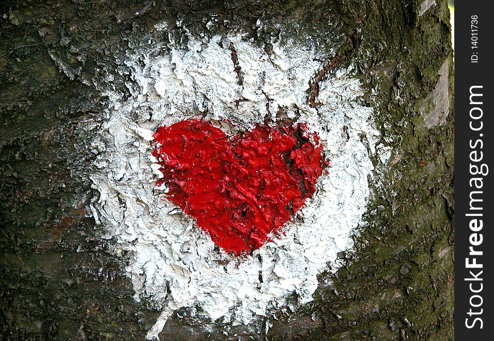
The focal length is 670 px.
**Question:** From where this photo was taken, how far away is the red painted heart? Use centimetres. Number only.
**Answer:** 34.7

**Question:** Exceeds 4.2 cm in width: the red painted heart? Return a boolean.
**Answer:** true

